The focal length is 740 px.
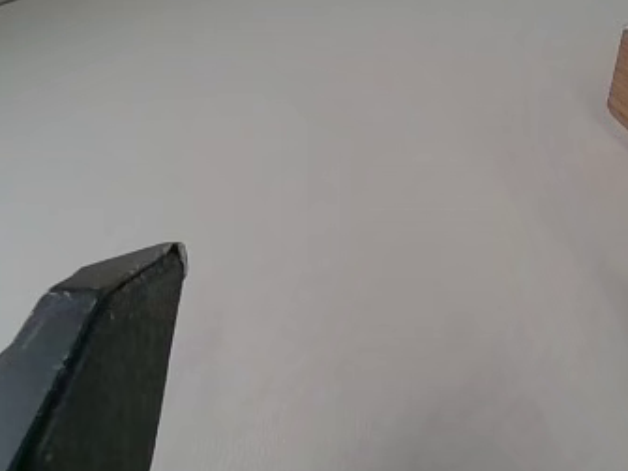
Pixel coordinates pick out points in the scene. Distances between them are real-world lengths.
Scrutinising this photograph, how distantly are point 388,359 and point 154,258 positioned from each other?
5.5 cm

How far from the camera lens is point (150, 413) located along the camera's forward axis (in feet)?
0.298

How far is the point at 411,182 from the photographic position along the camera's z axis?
0.159 metres

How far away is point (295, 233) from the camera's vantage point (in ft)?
0.508

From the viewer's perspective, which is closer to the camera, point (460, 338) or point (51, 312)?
point (51, 312)

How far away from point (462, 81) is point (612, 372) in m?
0.080

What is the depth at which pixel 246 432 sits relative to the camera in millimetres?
129

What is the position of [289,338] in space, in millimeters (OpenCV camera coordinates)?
(-4, 19, 139)

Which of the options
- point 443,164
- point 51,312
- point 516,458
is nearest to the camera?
point 51,312

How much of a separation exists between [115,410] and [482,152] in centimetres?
10.7

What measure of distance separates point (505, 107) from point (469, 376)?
0.069 metres

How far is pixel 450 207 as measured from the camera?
6.03 inches

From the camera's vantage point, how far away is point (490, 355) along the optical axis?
0.130 meters

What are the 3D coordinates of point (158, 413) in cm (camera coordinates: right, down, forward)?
(-1.9, 2.2, 9.3)

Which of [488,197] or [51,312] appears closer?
[51,312]

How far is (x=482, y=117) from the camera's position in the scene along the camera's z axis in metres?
0.167

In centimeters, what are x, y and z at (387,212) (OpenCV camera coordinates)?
(1.5, -0.5, 15.4)

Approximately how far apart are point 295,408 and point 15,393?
6.8 centimetres

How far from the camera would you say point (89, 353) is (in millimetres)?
72

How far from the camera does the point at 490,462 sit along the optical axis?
117 millimetres

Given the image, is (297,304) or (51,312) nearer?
(51,312)

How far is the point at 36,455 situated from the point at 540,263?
10.4 centimetres

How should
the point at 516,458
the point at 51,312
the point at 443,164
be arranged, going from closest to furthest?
the point at 51,312, the point at 516,458, the point at 443,164
